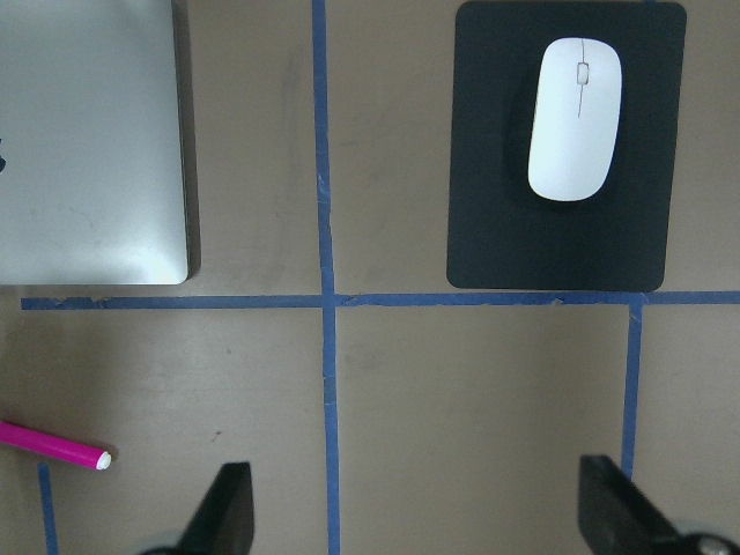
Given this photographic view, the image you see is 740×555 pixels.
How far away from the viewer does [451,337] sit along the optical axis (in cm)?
41.9

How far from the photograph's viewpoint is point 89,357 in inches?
17.03

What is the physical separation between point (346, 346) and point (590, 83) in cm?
26.0

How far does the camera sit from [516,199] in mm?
402

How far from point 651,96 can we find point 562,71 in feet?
0.250

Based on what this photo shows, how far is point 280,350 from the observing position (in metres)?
0.426

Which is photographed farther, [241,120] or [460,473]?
[460,473]

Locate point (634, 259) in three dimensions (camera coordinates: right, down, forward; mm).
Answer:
(195, -11, 405)

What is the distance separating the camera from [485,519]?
1.444 ft

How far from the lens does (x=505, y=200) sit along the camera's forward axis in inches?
15.84

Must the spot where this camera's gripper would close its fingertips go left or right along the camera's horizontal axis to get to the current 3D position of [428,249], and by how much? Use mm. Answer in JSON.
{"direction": "right", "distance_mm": 29}

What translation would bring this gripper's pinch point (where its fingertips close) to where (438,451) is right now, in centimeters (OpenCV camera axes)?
(3.9, 8.4, 27.4)

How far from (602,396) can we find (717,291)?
0.117 metres

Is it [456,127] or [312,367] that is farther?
[312,367]

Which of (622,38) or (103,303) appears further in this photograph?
(103,303)

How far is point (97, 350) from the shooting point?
0.432 metres

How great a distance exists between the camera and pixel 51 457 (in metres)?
0.447

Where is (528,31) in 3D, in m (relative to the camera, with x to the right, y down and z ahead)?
(0.110, -0.175, 0.385)

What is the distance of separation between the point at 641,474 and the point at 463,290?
210 millimetres

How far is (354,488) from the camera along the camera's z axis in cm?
44.0

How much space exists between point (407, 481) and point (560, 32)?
1.195 feet

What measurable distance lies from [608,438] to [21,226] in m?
0.491

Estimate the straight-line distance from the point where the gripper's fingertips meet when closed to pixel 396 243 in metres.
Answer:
0.264

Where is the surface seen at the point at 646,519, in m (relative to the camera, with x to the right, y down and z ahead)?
(0.057, 0.052, 0.113)

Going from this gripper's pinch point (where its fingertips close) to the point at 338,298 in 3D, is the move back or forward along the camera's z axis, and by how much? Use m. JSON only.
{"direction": "forward", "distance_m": 0.259}
